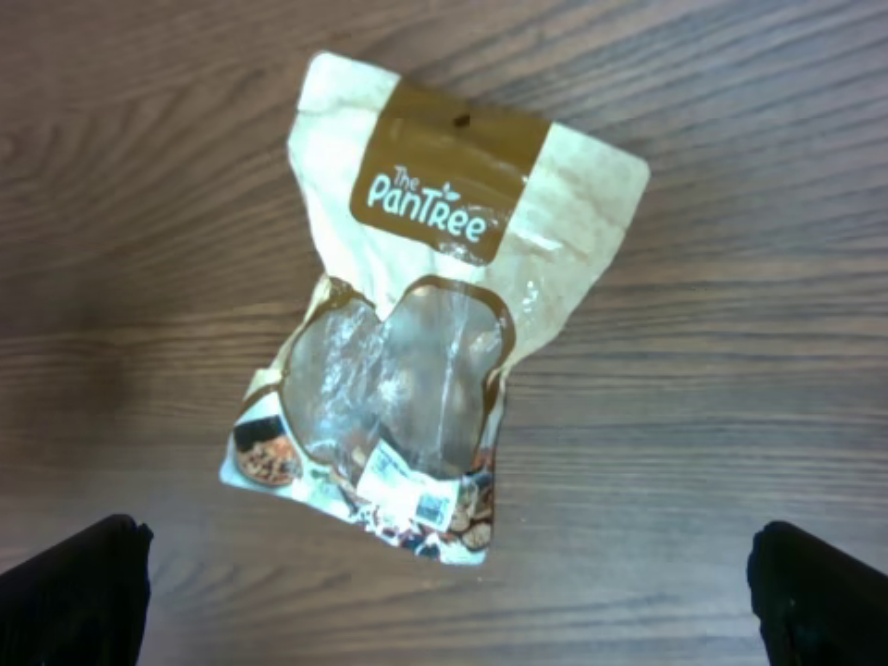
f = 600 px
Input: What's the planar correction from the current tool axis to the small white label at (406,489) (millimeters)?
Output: 29mm left, 118mm down.
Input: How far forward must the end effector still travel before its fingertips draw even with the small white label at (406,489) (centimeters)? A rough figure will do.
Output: Approx. 16cm.
